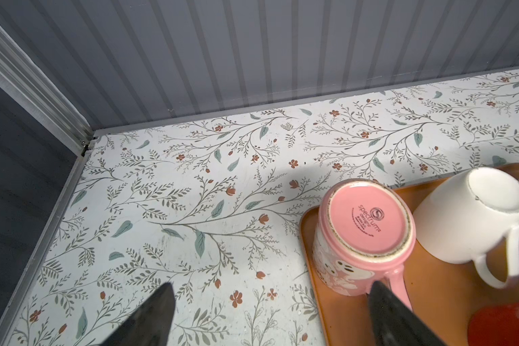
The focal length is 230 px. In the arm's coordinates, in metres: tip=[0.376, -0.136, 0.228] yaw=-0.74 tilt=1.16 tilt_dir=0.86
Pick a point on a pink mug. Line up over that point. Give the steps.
Pink mug: pixel (364, 243)
Going straight down, the gripper lands at: (286, 337)
Gap right in the picture ~ 0.074 m
Gap up in the picture ~ 0.054 m
Picture right, in the arm's axes = (cos(yaw), sin(yaw)) = (cos(-0.74), sin(-0.74)) = (0.738, -0.674)
Picture up, in the arm's axes = (-sin(yaw), cos(yaw)) = (0.674, 0.738)
Move = gap right * picture right + gap up * picture up = 0.074 * (0.738, -0.674) + 0.054 * (0.674, 0.738) = (0.091, -0.010) m
Target = tip + move = (0.376, -0.136) + (0.091, -0.010) = (0.467, -0.146) m
Distance to move = sqrt(0.091**2 + (-0.010)**2) = 0.092 m
Lined up already (within 0.02 m)? 0.092 >= 0.02, so no
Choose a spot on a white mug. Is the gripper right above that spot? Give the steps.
White mug: pixel (472, 212)
Going straight down, the gripper lands at: (286, 337)
Gap right in the picture ~ 0.196 m
Gap up in the picture ~ 0.088 m
Picture right, in the arm's axes = (cos(yaw), sin(yaw)) = (cos(-0.74), sin(-0.74)) = (0.738, -0.674)
Picture up, in the arm's axes = (-sin(yaw), cos(yaw)) = (0.674, 0.738)
Move = gap right * picture right + gap up * picture up = 0.196 * (0.738, -0.674) + 0.088 * (0.674, 0.738) = (0.204, -0.067) m
Target = tip + move = (0.376, -0.136) + (0.204, -0.067) = (0.580, -0.203) m
Distance to move = sqrt(0.204**2 + (-0.067)**2) = 0.215 m
Lined up (within 0.02 m)? 0.215 >= 0.02, so no
